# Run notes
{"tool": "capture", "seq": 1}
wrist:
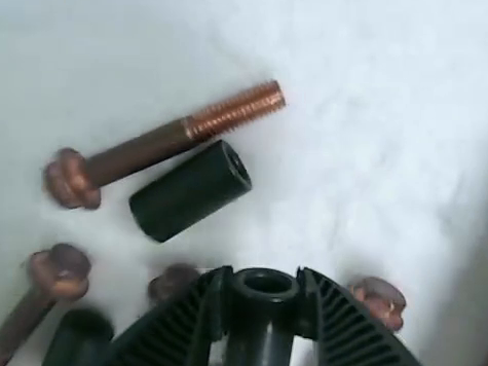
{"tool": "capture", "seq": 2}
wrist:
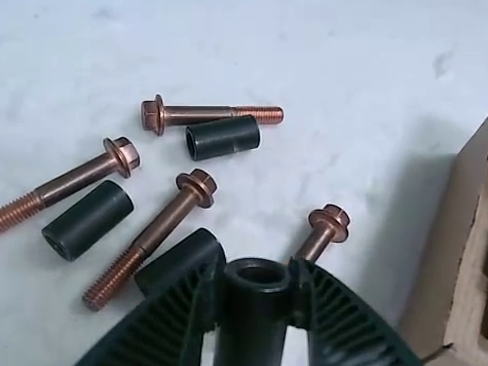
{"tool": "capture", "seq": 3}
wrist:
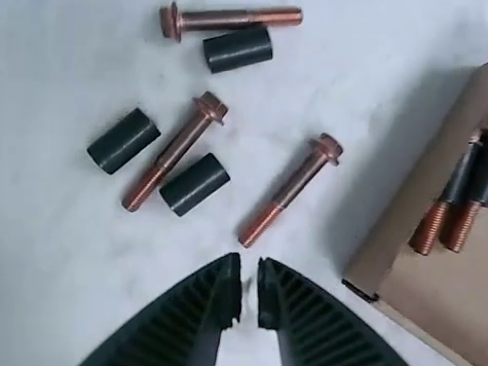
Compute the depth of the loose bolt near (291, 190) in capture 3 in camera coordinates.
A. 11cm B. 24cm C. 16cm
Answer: B
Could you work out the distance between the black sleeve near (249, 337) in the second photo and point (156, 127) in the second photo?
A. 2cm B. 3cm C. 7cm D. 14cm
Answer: D
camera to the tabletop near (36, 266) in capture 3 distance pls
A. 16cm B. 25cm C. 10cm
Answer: B
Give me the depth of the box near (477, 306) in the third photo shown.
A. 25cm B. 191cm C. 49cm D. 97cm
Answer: A
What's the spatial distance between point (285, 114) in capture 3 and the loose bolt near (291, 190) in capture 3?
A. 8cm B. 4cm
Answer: B
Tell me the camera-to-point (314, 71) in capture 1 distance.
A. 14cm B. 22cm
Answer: A
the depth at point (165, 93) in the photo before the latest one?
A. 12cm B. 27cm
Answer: B
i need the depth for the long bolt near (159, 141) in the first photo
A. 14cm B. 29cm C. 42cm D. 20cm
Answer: A
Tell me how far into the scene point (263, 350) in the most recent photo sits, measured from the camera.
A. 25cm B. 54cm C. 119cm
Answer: A
